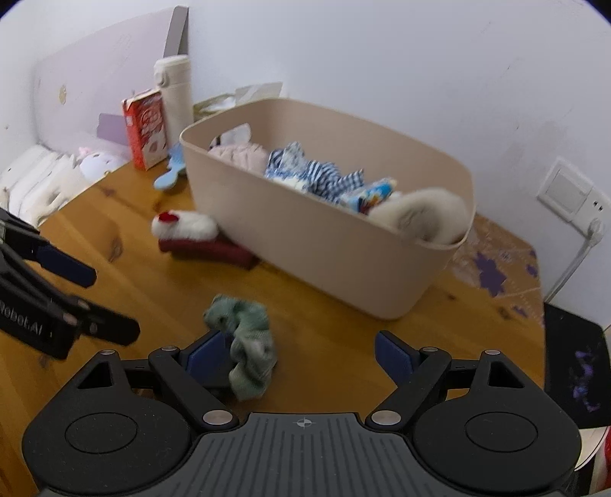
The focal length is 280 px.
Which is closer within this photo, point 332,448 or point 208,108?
point 332,448

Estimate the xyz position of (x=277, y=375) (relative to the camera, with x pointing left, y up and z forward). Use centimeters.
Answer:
(2.4, -9.0, 22.7)

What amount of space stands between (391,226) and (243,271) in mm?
167

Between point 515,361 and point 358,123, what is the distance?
13.92 inches

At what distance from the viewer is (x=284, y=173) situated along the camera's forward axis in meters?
0.272

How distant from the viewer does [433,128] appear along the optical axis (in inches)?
15.38

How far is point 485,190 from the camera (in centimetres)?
40.8

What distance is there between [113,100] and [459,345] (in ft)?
3.090

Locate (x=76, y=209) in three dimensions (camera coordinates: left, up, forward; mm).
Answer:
(358, 91, 330)

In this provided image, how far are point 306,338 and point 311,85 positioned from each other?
0.436 m

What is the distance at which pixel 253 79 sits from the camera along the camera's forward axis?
474 millimetres

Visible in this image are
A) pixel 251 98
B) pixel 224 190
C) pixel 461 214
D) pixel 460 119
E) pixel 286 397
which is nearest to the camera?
pixel 461 214

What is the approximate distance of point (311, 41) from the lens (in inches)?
14.85

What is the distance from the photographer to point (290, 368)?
9.15 inches

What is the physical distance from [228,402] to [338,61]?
19.90 inches

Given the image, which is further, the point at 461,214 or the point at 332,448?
the point at 461,214

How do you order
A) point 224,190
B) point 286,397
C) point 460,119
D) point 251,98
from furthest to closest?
point 251,98 → point 460,119 → point 224,190 → point 286,397

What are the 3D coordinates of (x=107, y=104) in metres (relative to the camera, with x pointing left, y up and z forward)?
(0.582, 0.480, 0.575)

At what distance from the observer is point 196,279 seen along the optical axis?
0.919ft

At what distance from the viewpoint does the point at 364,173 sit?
0.371 m

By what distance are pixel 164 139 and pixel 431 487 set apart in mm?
525

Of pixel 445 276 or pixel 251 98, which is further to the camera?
pixel 251 98

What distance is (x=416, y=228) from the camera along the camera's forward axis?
0.176m
